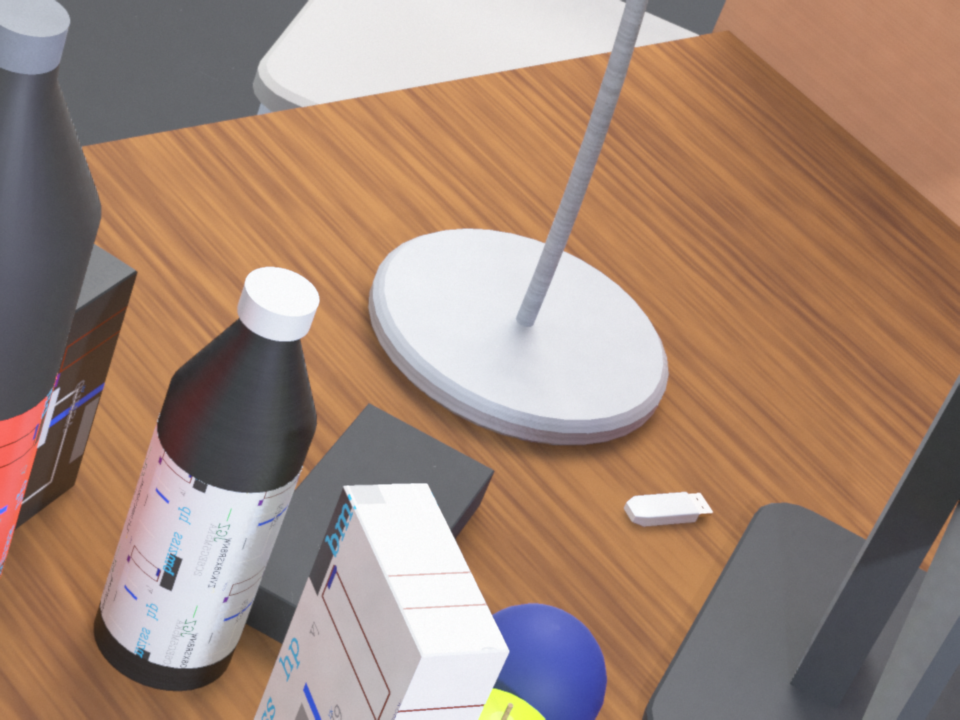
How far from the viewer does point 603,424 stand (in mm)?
1297

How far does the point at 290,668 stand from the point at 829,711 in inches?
12.24

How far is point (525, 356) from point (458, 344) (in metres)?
0.038

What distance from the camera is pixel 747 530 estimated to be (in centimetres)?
127.7

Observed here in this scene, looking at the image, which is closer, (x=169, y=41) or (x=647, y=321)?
(x=647, y=321)

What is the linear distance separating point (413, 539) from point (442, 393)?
0.344 m

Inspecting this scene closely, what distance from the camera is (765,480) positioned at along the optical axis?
4.367 feet

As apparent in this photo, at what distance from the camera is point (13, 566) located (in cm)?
110.4

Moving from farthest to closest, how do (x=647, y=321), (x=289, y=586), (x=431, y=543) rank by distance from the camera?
(x=647, y=321) → (x=289, y=586) → (x=431, y=543)

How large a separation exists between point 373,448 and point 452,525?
0.058 meters

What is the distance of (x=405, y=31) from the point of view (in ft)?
7.529

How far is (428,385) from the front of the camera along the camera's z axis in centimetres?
128.5

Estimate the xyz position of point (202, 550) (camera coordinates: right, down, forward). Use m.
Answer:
(-0.114, 0.079, 1.025)

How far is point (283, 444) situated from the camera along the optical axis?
1001 mm

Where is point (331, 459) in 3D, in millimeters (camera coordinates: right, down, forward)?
(-71, 48, 1191)

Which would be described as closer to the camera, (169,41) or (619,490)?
(619,490)

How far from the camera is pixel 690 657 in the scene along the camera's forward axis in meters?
1.186

